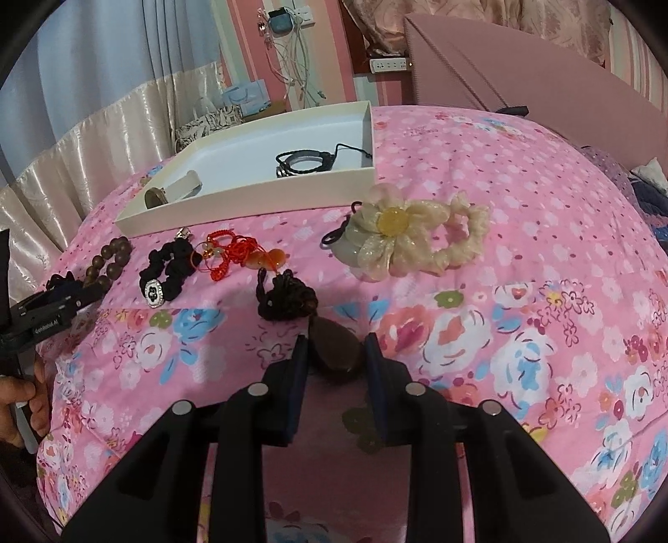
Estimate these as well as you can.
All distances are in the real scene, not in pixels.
> Straight-line distance, the spot at pixel (225, 177) to the spot at pixel (495, 371)?
345 millimeters
> Straight-line distance, the spot at pixel (447, 371) to the spot at pixel (408, 140)?
266 millimeters
> Straight-line distance, the spot at pixel (123, 361) to the spot at pixel (482, 286)?
252 millimeters
> Which is more close to camera, the spot at pixel (482, 286) or the spot at pixel (536, 390)?
The spot at pixel (536, 390)
> which is deeper the spot at pixel (123, 361) or the spot at pixel (408, 140)
The spot at pixel (408, 140)
> what depth is the spot at pixel (225, 177) at
300 millimeters
> How far from the camera would you say the spot at pixel (447, 371) is?
105 millimeters
